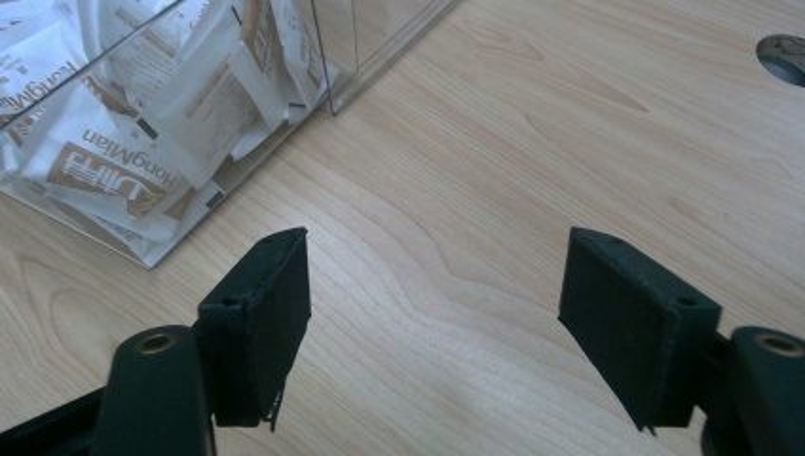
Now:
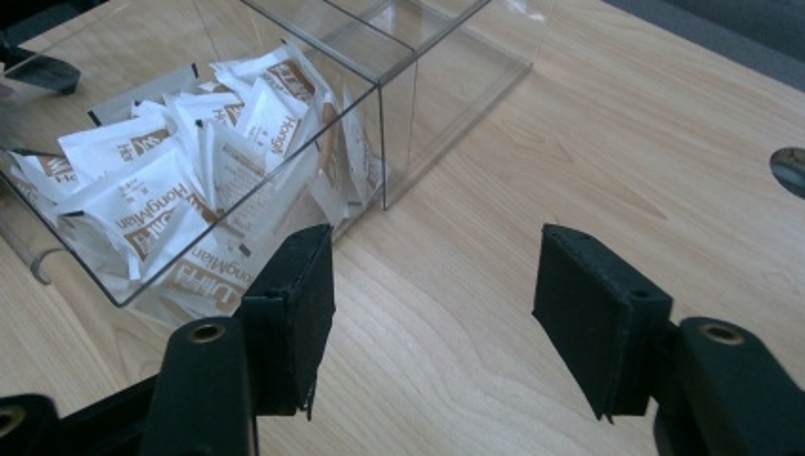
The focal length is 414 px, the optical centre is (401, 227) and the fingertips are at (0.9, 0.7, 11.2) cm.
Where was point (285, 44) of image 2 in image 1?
out of view
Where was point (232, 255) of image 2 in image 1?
[138, 144]
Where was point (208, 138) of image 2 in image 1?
[94, 1]
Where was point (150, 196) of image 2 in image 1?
[32, 78]
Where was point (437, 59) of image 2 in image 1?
out of view
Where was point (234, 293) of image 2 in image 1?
[145, 190]
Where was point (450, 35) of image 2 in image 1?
out of view
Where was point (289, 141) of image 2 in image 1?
[205, 16]
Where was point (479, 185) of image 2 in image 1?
[439, 86]
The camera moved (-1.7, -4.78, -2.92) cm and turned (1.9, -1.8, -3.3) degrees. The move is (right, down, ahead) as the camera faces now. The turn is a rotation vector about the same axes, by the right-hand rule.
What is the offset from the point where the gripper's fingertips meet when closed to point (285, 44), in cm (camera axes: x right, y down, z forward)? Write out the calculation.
In image 1: out of view, so can't triangulate
Depth: about 23.9 cm
Right of the camera = (x - centre x) * depth / focal length = (285 - 401) * 23.9 / 414 = -6.7 cm
Down from the camera = (y - centre y) * depth / focal length = (44 - 227) * 23.9 / 414 = -10.6 cm
From the fingertips = (right, down, depth) - fingertips = (-6.7, -10.6, 23.9) - (0.9, 0.7, 11.2) = (-7.6, -11.3, 12.7) cm
Between the fingers? no
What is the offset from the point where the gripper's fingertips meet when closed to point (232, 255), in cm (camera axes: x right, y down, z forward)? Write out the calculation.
In image 1: (138, 144)
Lens distortion: small
Corrected for the turn = (138, 144) rotated by (-1.9, 1.8, 3.3) degrees = (162, 145)
Disparity in y = 145 - 255 = -110 px
Pixels from centre = 145 - 227 = -82 px
Depth = (focal length * move down - pixels from centre * move ahead) / disparity = (414 * (-4.78) - (-82) * (-2.92)) / (-110) = (-1978.92 - 239.44) / (-110) = -2218.36 / (-110) = 20.2 cm
Right of the camera = (x - centre x) * depth / focal length = (232 - 401) * 20.2 / 414 = -8.2 cm
Down from the camera = (y - centre y) * depth / focal length = (255 - 227) * 20.2 / 414 = 1.4 cm
From the fingertips = (right, down, depth) - fingertips = (-8.2, 1.4, 20.2) - (0.9, 0.7, 11.2) = (-9.1, 0.7, 9.0) cm
Between the fingers? no
